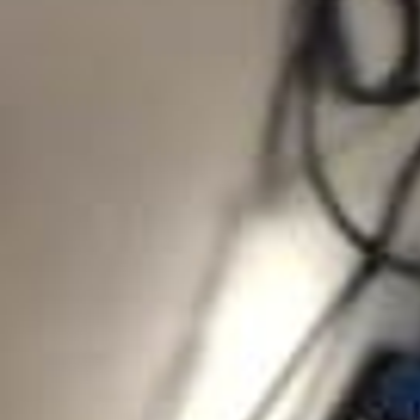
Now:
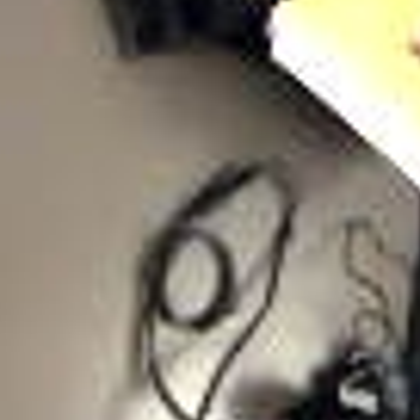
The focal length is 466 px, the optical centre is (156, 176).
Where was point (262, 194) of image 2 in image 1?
out of view
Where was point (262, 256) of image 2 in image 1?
out of view
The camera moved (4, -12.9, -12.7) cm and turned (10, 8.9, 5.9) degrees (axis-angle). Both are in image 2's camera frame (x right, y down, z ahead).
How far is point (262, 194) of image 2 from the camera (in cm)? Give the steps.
Same point in image 1: out of view, so can't triangulate
Depth by eye ≈ 42.4 cm
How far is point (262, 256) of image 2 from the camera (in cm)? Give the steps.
Same point in image 1: out of view, so can't triangulate
Depth by eye ≈ 41.8 cm
